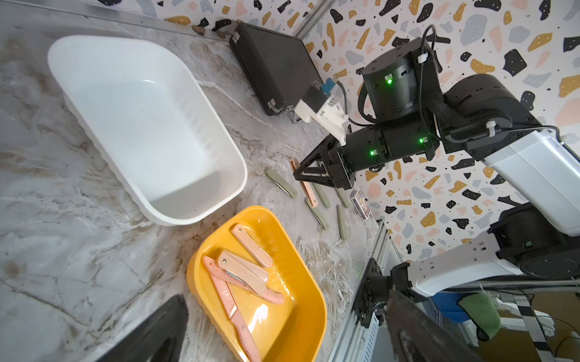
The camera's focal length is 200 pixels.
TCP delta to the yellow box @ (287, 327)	right: 1mm, down: 282mm, forward: 157mm
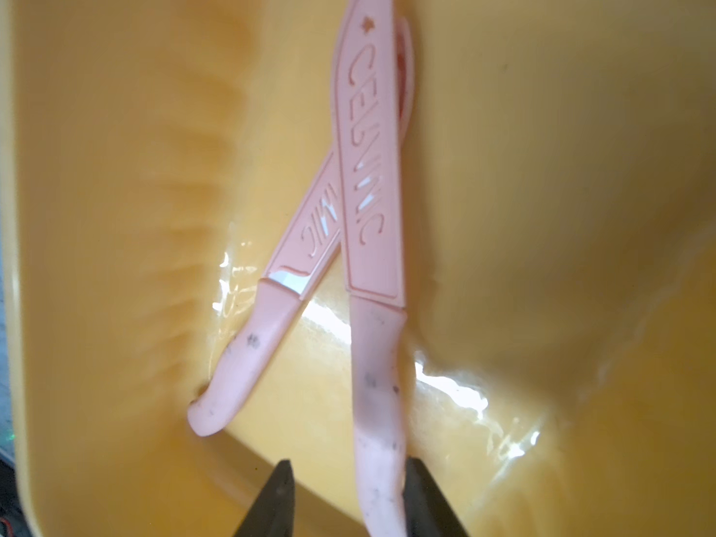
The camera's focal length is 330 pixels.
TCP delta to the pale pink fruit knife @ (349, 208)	left: 1mm, up: 65mm, forward: 36mm
